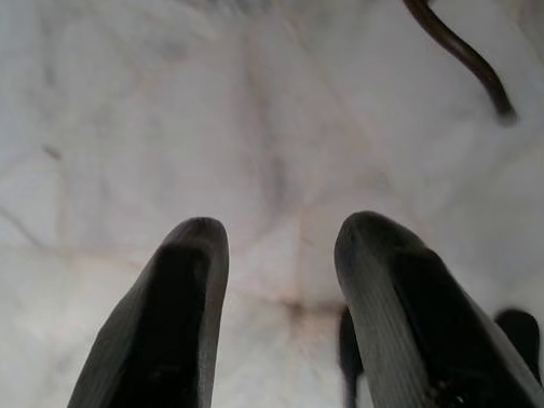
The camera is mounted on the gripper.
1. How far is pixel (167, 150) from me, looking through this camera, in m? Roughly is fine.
Depth: 0.70 m.
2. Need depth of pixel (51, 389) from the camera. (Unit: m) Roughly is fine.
Close to 0.67 m.
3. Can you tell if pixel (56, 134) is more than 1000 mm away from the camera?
no
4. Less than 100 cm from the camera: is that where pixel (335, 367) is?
yes
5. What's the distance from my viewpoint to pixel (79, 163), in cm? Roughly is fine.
The depth is 71 cm.
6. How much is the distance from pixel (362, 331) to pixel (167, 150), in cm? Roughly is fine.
Somewhere around 64 cm.
